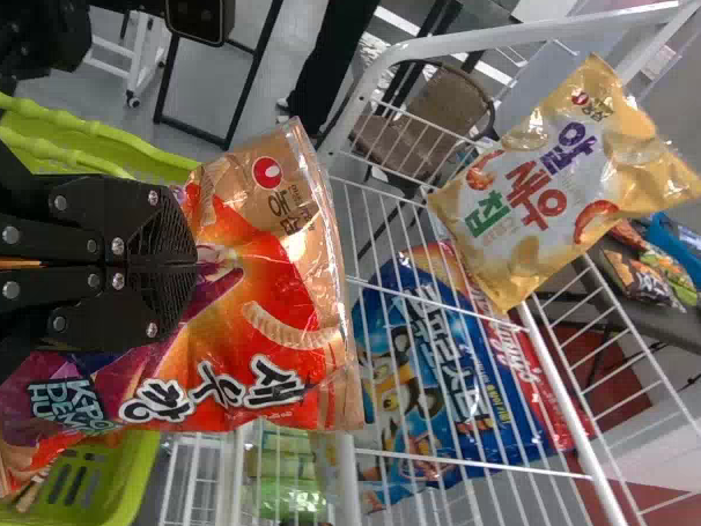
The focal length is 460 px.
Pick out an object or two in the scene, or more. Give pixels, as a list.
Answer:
- orange snack bag (278, 321)

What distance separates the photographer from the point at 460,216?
1.743 feet

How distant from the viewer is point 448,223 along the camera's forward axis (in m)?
0.55

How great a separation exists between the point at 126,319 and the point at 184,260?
0.04 metres

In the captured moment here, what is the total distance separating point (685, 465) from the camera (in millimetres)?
1684

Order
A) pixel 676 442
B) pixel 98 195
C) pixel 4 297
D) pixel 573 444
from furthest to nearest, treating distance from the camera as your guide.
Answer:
pixel 676 442 → pixel 573 444 → pixel 98 195 → pixel 4 297

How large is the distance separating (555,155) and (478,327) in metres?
0.20

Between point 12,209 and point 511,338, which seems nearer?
point 12,209

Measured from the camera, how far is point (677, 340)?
114.8cm

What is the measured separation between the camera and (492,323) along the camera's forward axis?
0.50 metres

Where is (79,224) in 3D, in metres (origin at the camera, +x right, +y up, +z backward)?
(-0.069, 0.010, -0.115)

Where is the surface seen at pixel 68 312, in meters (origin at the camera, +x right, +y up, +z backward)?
(-0.069, -0.012, -0.110)

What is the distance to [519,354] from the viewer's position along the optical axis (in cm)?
48.4

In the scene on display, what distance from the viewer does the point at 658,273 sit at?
124.6 centimetres

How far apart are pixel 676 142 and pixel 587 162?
1685mm

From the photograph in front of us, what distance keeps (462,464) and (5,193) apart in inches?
13.51

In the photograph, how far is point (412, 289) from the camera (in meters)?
0.53

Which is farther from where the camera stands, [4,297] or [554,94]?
[554,94]
